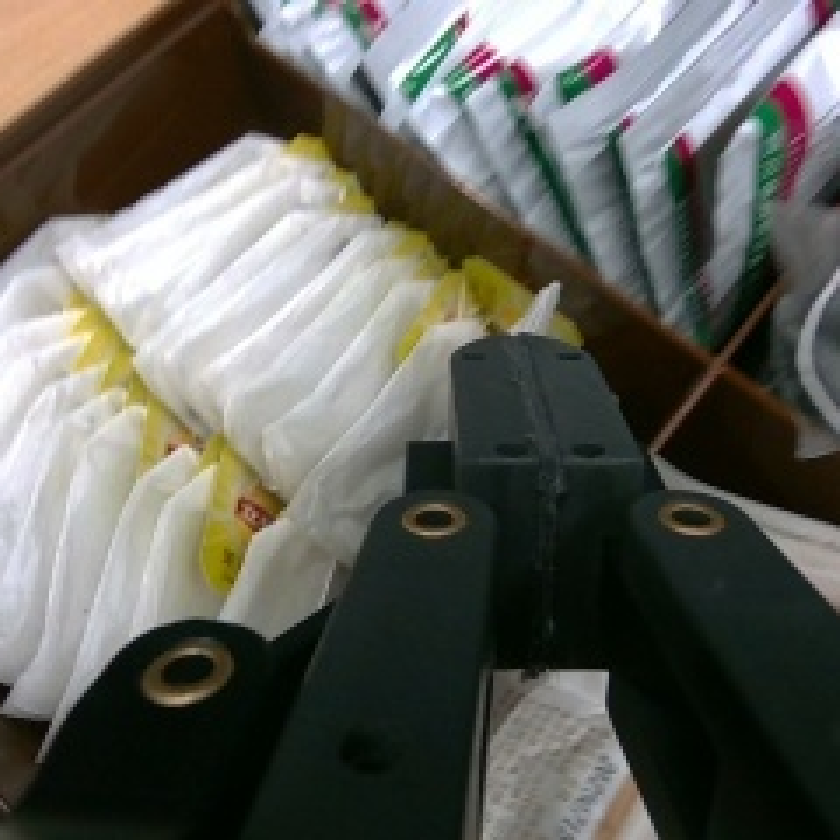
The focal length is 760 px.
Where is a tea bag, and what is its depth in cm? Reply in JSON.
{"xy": [103, 481], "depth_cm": 14.1}
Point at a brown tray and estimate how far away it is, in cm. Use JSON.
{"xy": [187, 89], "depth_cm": 16.1}
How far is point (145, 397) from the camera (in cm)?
15.3
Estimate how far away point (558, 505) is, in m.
0.088
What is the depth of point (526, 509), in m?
0.089
